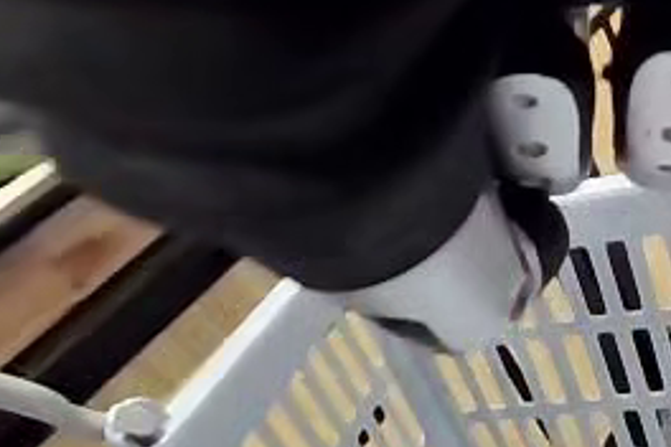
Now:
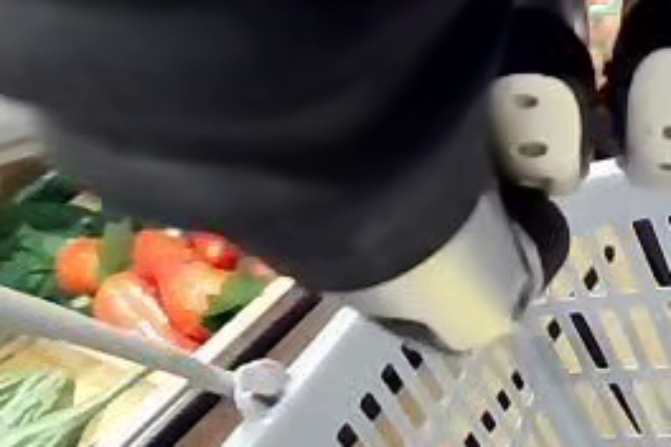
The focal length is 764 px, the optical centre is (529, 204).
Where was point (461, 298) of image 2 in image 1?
on the gripper
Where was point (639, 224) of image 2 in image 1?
hidden
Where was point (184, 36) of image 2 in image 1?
on the gripper
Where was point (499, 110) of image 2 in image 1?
on the gripper
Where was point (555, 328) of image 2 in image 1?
hidden
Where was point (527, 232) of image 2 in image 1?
on the gripper
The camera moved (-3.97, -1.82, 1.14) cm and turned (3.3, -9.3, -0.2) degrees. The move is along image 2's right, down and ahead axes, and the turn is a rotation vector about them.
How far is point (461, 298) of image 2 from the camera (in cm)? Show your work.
Same point in image 1: it moves with the camera, so can't triangulate
Depth ≈ 9.5 cm
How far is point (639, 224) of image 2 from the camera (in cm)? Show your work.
Same point in image 1: hidden, so can't triangulate
Depth ≈ 30.3 cm
